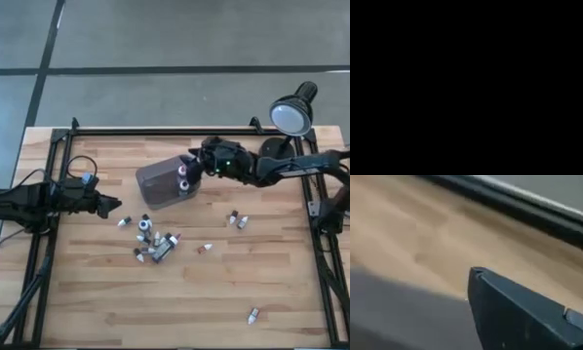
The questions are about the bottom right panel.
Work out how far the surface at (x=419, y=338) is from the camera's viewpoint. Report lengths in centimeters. 28.1 cm
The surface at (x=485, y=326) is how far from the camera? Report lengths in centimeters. 10.5 cm
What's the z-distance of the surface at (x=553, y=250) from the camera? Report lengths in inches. 12.8 in
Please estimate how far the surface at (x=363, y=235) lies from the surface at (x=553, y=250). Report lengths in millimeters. 195 mm
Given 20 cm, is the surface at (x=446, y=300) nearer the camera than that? No
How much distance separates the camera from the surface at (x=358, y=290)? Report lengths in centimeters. 32.0 cm
